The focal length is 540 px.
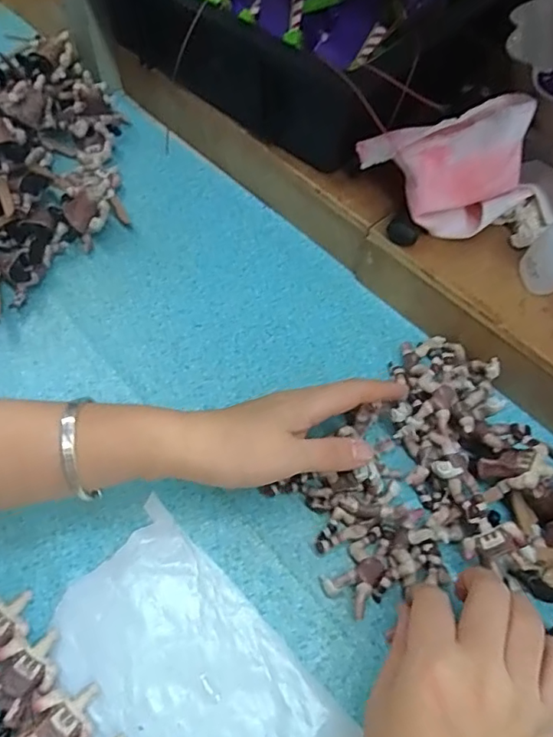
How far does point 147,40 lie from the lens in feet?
1.552

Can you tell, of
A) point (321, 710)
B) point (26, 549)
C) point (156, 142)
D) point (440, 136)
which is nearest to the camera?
point (321, 710)

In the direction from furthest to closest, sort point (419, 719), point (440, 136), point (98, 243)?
point (98, 243)
point (440, 136)
point (419, 719)

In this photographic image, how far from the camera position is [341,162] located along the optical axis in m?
0.442

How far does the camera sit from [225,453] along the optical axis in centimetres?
30.7

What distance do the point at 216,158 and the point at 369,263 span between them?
19.6cm

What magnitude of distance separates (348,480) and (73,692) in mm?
209

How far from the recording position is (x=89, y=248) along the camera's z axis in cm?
47.0

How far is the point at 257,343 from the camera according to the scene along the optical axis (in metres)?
0.433

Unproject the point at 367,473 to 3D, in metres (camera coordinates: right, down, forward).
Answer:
(0.058, 0.068, 0.351)

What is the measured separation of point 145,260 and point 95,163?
120mm

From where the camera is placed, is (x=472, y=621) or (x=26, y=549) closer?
(x=472, y=621)

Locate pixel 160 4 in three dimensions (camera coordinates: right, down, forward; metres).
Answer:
(-0.092, -0.288, 0.421)

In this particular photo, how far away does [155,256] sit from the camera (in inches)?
18.51

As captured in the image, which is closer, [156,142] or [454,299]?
[454,299]

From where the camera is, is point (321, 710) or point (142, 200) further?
point (142, 200)

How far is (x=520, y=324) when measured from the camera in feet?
1.250

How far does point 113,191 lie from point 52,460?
296 mm

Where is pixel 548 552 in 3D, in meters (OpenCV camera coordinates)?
(0.158, 0.108, 0.321)

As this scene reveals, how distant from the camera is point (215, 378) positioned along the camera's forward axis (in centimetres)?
41.7

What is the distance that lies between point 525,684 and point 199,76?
473mm

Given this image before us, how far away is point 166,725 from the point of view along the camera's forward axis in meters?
0.304

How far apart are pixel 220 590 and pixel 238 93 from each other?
376 millimetres
